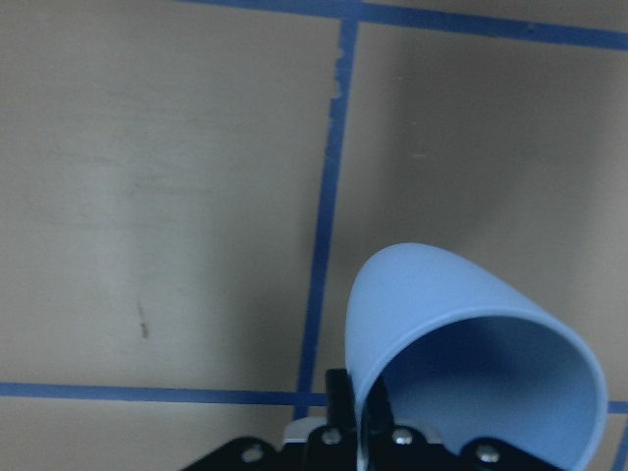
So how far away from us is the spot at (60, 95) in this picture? Somewhere near 246 millimetres.
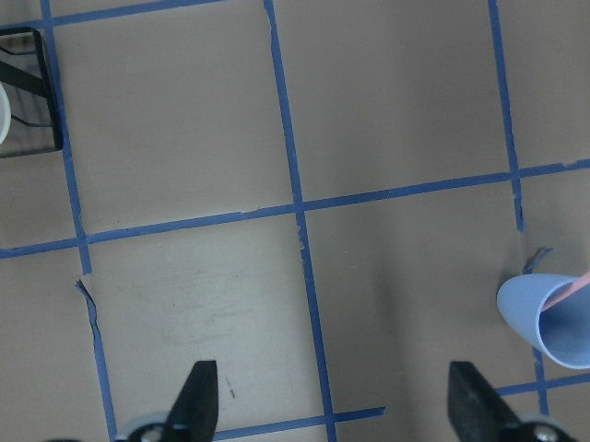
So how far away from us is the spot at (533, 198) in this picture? Somewhere near 475 millimetres.
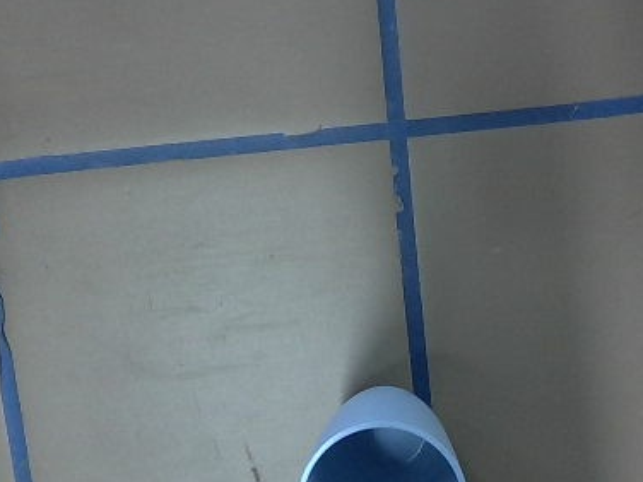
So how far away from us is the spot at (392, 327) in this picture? Somewhere near 461 millimetres.
